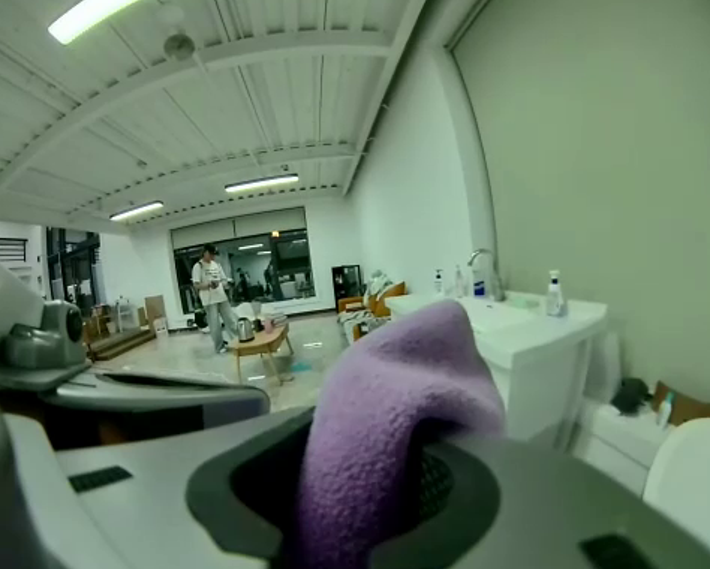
Input: Estimate the camera's range to the cloth located at x=385, y=418.
Output: It's about 6 cm away.
Input: 40 cm: is the surface at x=483, y=285 farther than that from the camera? Yes or no?
Output: Yes.
Input: Would you say the surface at x=162, y=268 is behind the surface at x=217, y=375, depth-wise, from the camera's view? Yes or no?
Output: Yes.
Input: How far is the surface at x=340, y=255 from the surface at x=220, y=148?
Output: It's about 289 cm.
Input: What's the z-distance of the surface at x=375, y=279 from the camera?
Output: Roughly 287 cm.
Input: what is distance of the surface at x=170, y=366 to the camera
Output: Roughly 250 cm from the viewpoint.
